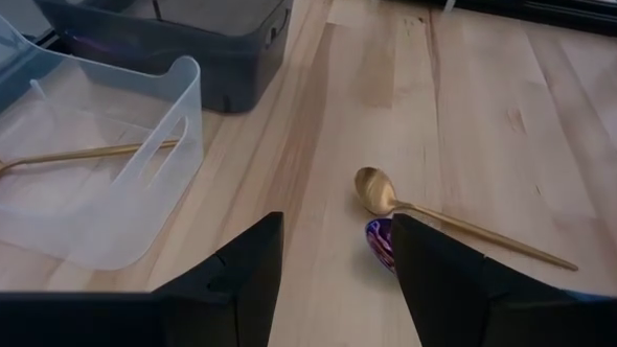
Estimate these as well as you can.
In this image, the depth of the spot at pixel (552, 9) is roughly 0.492 m.
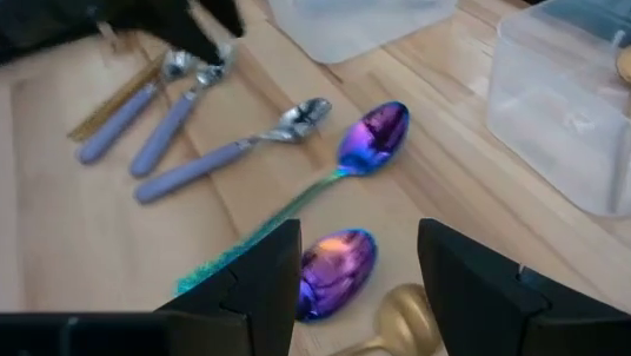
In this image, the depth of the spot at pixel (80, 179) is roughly 0.311 m.
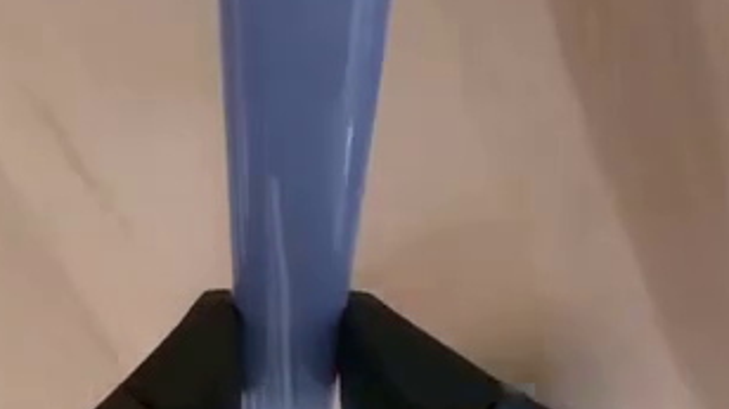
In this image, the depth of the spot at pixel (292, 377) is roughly 0.100 m.
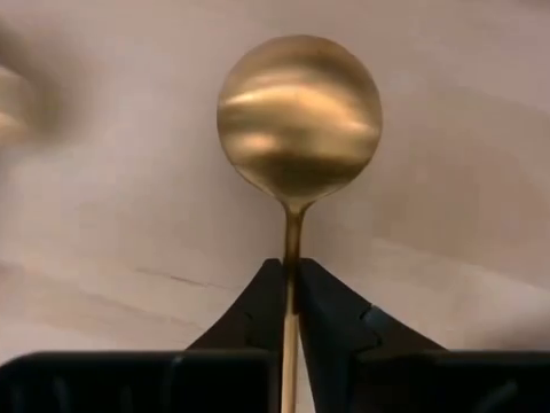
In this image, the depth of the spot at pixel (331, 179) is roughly 0.098 m.
